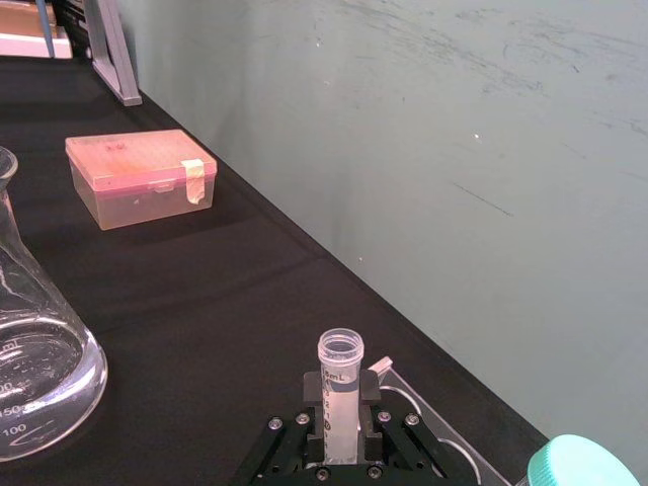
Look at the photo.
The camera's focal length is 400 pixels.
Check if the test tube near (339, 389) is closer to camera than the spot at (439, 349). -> yes
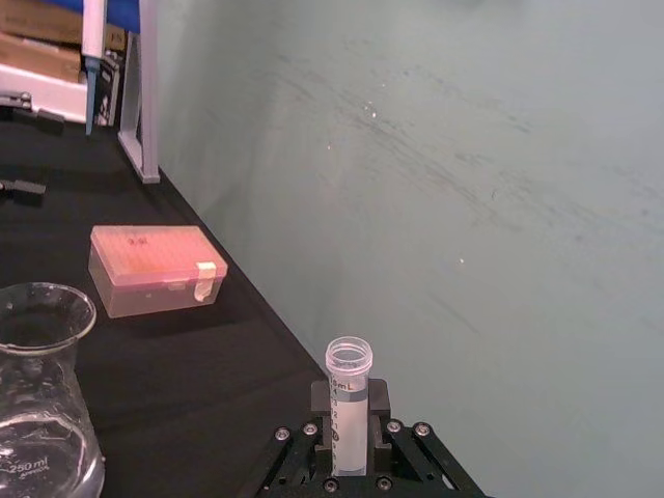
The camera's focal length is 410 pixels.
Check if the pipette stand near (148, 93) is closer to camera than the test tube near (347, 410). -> no
